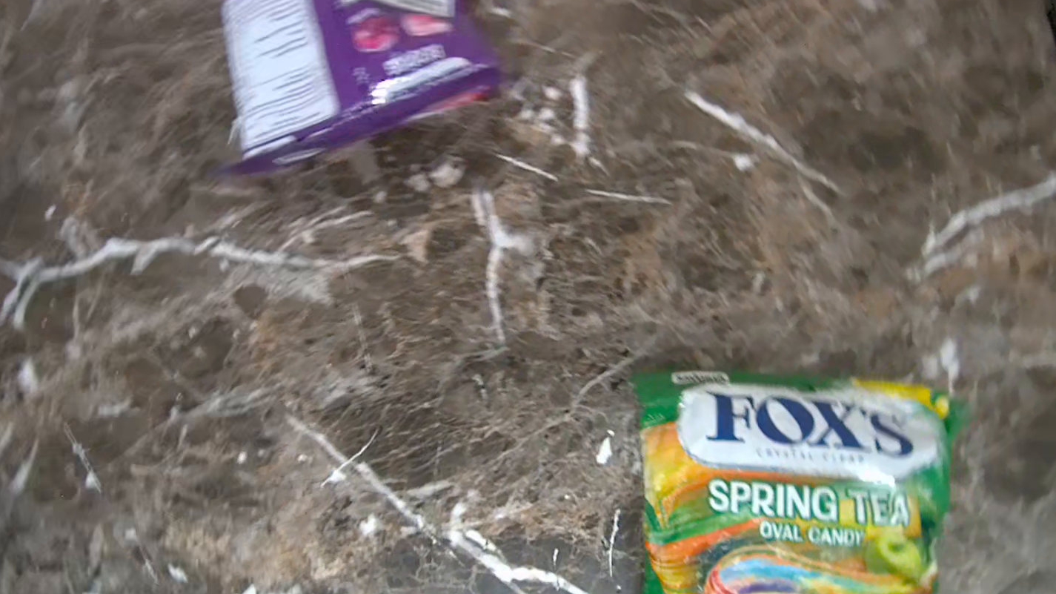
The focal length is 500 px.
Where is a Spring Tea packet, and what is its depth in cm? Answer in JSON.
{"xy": [796, 472], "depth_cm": 18.2}
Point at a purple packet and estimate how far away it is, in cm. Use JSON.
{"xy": [356, 50], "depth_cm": 21.3}
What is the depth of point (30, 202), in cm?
25.0
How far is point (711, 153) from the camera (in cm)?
24.2
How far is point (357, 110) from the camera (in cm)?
21.8
